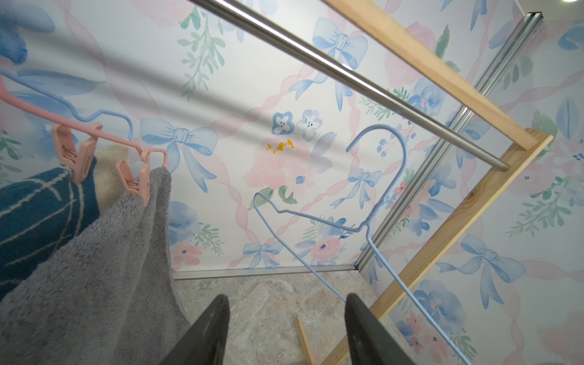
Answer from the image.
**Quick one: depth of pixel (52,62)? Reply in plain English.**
Approximately 0.309 m.

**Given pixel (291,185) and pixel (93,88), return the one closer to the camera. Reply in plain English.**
Pixel (93,88) sits closer.

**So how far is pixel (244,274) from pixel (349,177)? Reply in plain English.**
I get 0.455 m.

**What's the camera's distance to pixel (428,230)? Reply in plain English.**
Around 0.743 m.

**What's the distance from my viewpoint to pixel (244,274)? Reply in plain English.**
Estimated at 0.667 m.

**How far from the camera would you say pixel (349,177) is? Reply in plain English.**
Approximately 0.675 m.

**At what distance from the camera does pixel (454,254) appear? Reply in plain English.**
0.665 m, roughly.

